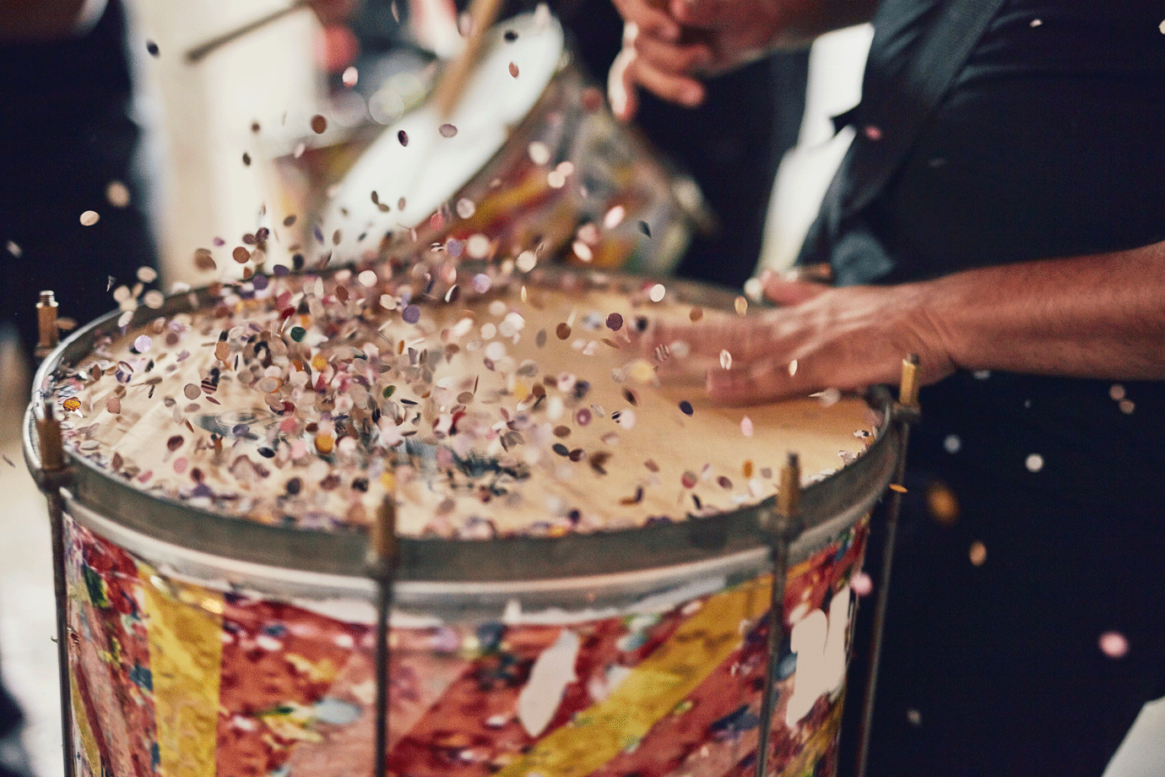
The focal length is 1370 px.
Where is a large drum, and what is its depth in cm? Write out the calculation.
Location: (503, 172)
Endpoints: (287, 176), (685, 176)
Span in the image = 685 − 287 = 398 px
True span ≈ 41.1 cm
Distance from the camera = focal length × true span / span in the image = 1370 × 41.1 / 398 = 141.5 cm
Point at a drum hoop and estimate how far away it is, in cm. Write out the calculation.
Location: (477, 555)
Endpoints: (29, 464), (868, 506)
Span in the image = √((868 − 29)² + (506 − 464)²) = 840 px
True span ≈ 51.1 cm
Distance from the camera = focal length × true span / span in the image = 1370 × 51.1 / 840 = 83.3 cm
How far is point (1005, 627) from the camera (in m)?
1.18
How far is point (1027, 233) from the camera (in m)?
1.13
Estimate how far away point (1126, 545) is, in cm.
113.7
